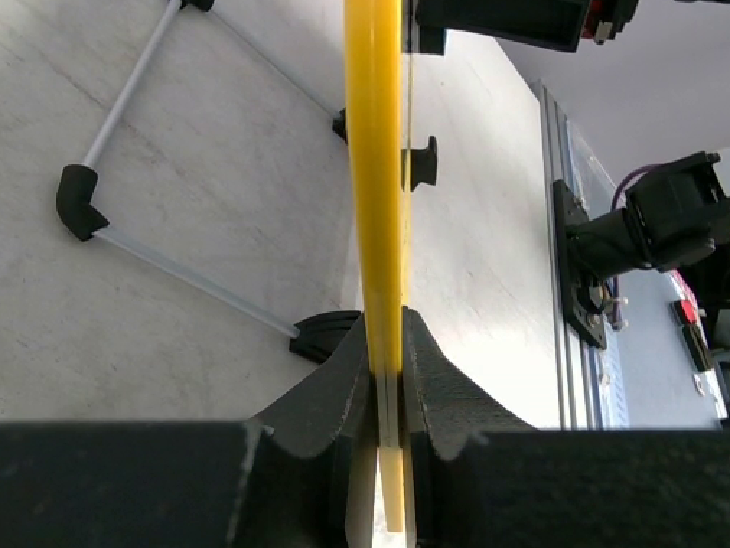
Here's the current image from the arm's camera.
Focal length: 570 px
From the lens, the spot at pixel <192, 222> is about 227 millimeters away.
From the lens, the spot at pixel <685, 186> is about 487 millimeters away.
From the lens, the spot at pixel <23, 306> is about 170 millimeters away.
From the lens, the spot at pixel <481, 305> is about 390 millimeters away.
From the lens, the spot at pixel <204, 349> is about 210 millimeters away.
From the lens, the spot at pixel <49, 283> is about 178 millimeters away.
